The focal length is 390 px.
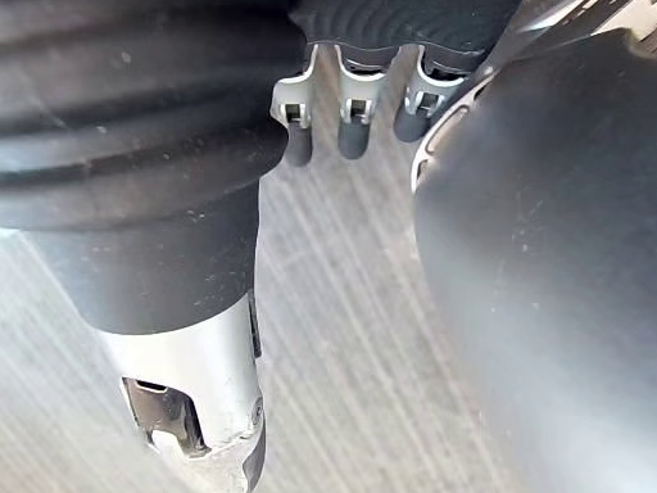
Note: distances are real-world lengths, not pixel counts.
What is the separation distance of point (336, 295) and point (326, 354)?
0.123 m

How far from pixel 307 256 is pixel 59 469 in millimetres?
864

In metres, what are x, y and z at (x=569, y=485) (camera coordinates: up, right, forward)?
(-0.057, 0.057, 0.094)

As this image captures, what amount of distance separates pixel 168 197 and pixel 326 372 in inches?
28.32

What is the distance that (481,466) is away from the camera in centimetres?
73.6

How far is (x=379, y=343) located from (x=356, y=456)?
263 millimetres

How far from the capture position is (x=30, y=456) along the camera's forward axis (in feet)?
3.069

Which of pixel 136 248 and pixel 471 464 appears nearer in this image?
pixel 136 248

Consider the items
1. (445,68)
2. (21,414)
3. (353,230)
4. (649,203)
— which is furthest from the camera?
(21,414)

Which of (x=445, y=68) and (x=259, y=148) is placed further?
(x=445, y=68)

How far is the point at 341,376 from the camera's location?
724 millimetres

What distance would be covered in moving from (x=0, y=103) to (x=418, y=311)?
65.9 centimetres

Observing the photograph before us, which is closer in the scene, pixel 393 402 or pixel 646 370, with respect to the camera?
pixel 646 370

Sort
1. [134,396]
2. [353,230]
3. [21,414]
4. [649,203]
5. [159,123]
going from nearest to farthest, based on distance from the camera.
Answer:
[159,123]
[134,396]
[649,203]
[353,230]
[21,414]

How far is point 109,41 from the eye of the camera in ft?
0.130

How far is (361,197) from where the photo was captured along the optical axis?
0.612 m

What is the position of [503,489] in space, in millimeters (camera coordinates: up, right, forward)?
(-461, 331, 744)

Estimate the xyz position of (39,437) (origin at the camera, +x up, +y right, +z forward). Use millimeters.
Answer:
(-457, -693, 905)

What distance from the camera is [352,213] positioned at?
2.045 ft

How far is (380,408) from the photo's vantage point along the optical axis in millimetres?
732

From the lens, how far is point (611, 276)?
94 mm

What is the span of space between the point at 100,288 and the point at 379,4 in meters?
0.074

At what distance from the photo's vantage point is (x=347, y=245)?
0.642 metres
